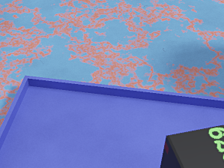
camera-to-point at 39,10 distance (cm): 36.9
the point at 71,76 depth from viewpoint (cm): 29.8
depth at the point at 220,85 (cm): 29.5
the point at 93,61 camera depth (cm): 31.4
